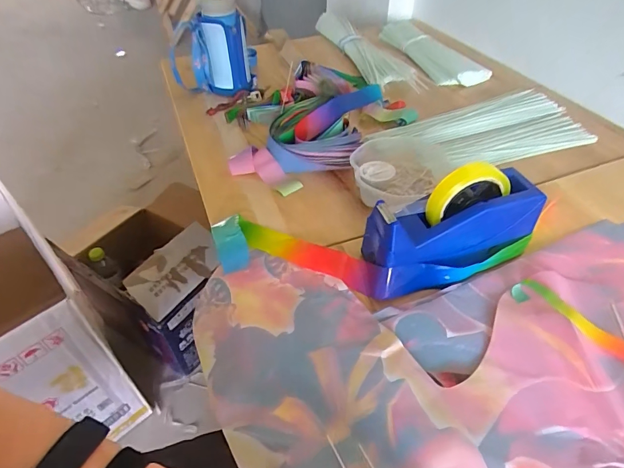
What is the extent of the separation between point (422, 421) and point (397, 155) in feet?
1.418

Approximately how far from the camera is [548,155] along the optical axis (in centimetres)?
69.3

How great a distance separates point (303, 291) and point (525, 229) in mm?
276

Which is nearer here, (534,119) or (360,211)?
(360,211)

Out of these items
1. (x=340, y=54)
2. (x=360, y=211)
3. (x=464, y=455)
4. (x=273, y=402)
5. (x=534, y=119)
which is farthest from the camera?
(x=340, y=54)

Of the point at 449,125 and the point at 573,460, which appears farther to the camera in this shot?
the point at 449,125

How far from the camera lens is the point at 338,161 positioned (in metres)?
0.646

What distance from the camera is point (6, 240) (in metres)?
0.932

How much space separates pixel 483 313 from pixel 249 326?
0.856ft

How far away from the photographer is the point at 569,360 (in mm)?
400

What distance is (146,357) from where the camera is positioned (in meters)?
0.996

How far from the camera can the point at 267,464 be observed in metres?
0.351

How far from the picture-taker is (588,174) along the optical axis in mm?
631

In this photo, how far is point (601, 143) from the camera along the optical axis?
700mm

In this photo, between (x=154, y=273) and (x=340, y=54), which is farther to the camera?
(x=340, y=54)

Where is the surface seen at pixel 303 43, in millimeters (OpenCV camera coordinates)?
(-21, -483, 1003)

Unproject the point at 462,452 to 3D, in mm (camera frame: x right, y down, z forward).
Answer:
(127, 185, 336)

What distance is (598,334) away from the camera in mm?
422

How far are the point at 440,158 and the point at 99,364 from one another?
0.679 m

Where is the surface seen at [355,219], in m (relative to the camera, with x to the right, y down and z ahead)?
(0.064, -0.021, 0.583)

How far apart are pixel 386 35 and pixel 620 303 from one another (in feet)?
2.879

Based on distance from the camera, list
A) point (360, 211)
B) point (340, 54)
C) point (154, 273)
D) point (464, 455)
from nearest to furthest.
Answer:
point (464, 455) → point (360, 211) → point (154, 273) → point (340, 54)

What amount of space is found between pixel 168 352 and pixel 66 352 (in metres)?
0.292
